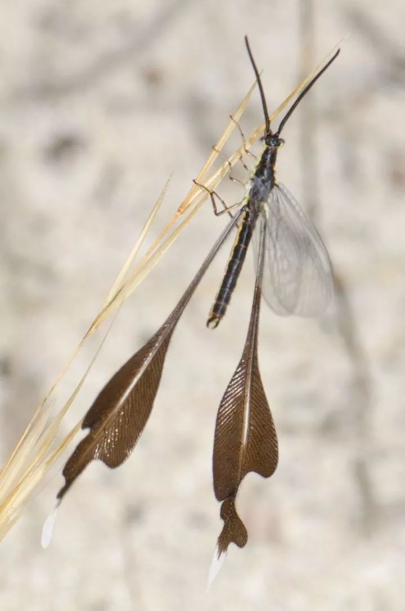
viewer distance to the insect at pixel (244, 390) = 3.8 inches
